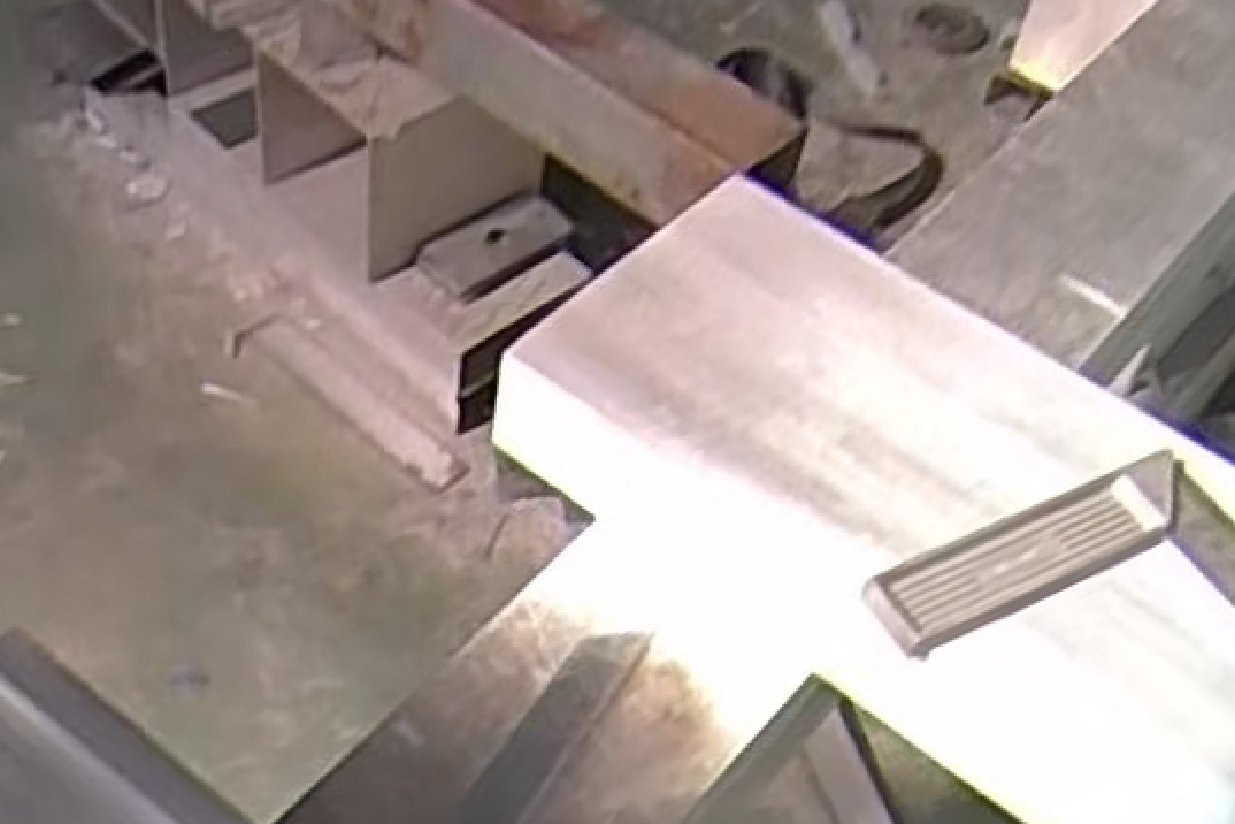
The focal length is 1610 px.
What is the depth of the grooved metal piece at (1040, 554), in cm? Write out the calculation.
Edges: (873, 615), (1180, 467)
Physical span ≈ 11.6 cm
Apparent span = √((1180 - 873)² + (615 - 467)²) = 341 px
Depth = focal length × physical span / apparent span = 1610 × 11.6 / 341 = 54.8 cm
